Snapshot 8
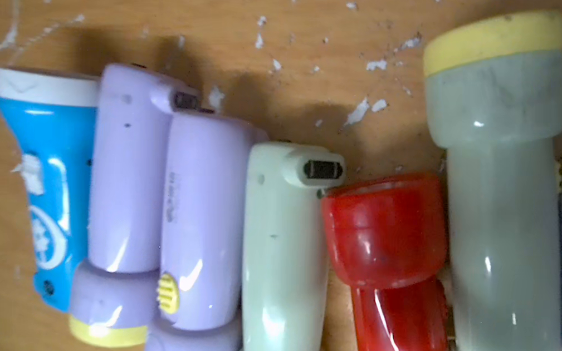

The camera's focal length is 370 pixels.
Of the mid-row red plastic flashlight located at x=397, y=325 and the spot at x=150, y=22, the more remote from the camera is the spot at x=150, y=22.
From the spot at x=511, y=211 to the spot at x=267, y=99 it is 115 mm.
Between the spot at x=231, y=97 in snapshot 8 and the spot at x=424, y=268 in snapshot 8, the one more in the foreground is the spot at x=424, y=268 in snapshot 8.
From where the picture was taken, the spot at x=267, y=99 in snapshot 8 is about 182 mm away.
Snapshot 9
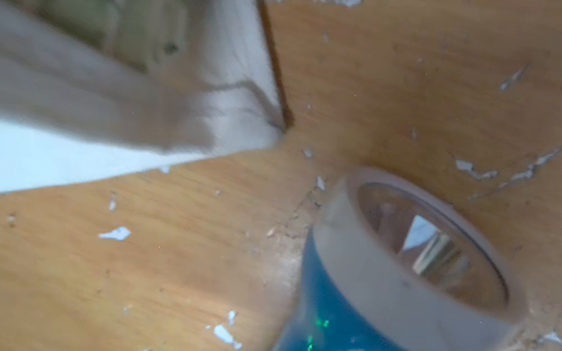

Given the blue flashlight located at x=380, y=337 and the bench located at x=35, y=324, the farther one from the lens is the bench.
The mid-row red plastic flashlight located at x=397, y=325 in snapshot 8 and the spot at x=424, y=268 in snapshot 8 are 21 mm apart.
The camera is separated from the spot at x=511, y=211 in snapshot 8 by 107 mm.
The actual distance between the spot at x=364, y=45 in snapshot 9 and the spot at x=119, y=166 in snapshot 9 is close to 81 mm.
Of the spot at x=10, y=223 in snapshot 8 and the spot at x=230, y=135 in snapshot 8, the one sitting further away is the spot at x=10, y=223 in snapshot 8.
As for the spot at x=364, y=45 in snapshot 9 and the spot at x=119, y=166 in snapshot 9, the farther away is the spot at x=119, y=166 in snapshot 9.
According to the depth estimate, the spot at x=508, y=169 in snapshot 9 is 91 mm from the camera.
